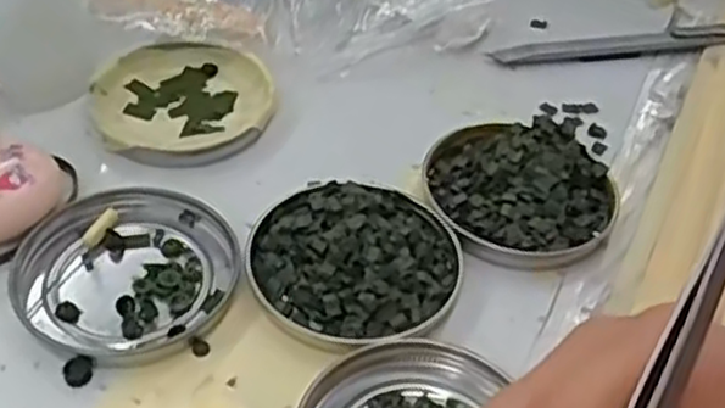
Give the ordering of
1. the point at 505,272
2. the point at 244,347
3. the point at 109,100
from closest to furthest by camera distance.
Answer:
the point at 244,347
the point at 505,272
the point at 109,100

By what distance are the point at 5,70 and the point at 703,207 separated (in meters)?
0.306

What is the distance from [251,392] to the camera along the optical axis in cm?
30.1

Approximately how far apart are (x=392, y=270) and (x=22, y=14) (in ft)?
0.641

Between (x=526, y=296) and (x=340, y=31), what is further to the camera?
(x=340, y=31)

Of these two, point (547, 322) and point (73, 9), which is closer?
point (547, 322)

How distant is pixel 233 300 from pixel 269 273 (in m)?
0.017

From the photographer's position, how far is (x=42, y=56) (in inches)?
15.36

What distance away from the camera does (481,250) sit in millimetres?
350

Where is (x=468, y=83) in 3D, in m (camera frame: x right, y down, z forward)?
(0.051, -0.058, 0.429)

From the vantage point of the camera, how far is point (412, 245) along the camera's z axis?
1.116 feet

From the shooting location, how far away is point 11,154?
1.123 feet

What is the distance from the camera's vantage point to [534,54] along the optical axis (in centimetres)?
45.3

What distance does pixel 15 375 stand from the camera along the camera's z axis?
0.300 m

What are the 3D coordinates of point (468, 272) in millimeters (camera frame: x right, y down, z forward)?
(41, 26, 345)

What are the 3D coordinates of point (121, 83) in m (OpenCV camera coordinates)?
(-0.113, -0.056, 0.417)

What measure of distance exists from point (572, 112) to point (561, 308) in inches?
4.79

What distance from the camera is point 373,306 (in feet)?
1.045

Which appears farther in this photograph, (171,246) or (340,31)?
(340,31)

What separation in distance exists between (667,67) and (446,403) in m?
0.242

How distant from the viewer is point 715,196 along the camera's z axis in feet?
1.263

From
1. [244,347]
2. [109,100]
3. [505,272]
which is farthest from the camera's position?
[109,100]

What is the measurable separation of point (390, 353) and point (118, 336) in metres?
0.094
